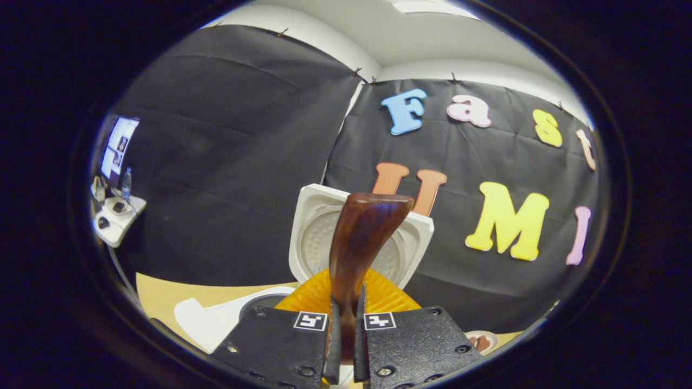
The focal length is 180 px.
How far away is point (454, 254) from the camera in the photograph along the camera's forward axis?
0.52 metres

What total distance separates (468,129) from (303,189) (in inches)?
31.01

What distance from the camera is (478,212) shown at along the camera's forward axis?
1.724 ft

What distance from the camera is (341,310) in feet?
0.28

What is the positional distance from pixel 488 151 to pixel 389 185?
19.53 inches

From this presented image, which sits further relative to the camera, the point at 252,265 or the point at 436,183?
the point at 252,265

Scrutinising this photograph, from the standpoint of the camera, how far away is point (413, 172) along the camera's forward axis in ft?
2.24

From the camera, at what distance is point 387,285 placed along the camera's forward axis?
0.10 m

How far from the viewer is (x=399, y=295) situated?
0.09 metres

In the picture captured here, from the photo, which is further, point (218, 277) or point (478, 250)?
point (218, 277)

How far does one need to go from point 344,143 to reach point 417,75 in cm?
75.8

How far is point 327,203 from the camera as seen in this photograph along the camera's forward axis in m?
0.27

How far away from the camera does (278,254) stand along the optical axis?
77.2 centimetres

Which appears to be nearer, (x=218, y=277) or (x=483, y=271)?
(x=483, y=271)

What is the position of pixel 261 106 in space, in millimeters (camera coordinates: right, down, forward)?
(-512, -620, 809)

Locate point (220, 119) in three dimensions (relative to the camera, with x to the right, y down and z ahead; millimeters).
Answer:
(-700, -496, 669)

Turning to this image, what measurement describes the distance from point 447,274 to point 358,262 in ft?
2.06
